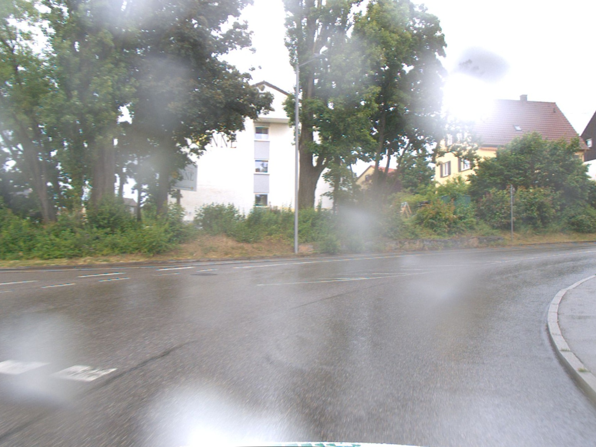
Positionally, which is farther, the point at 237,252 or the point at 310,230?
the point at 310,230

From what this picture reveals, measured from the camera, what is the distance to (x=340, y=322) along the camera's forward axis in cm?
912

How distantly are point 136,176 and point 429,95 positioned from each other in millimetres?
17411

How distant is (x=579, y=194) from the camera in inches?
1439

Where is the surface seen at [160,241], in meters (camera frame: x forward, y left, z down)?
(22.20, 5.10, 0.64)

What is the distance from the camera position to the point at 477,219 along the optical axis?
37381 millimetres

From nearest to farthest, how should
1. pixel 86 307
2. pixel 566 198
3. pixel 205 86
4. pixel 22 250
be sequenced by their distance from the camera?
pixel 86 307
pixel 22 250
pixel 205 86
pixel 566 198

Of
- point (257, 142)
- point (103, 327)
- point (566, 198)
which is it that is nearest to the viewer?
point (103, 327)

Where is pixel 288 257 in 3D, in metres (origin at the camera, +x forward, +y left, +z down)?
(24.26, 0.38, 1.33)

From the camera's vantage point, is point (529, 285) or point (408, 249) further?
point (408, 249)

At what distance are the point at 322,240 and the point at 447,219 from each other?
8383 millimetres

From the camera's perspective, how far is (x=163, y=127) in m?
26.8

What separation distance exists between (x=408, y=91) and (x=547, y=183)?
33.4ft

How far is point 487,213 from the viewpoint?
34850 millimetres

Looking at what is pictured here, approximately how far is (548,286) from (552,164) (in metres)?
25.0

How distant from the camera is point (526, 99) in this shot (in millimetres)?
61979

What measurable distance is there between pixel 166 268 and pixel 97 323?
10.8 meters

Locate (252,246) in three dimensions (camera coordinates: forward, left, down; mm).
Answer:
(25787, 1959, 930)

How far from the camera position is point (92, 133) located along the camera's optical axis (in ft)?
72.3

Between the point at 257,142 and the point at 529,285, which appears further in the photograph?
the point at 257,142

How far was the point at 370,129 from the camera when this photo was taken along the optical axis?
3368 cm

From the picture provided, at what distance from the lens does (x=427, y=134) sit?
41.2 meters

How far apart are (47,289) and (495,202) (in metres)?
28.1
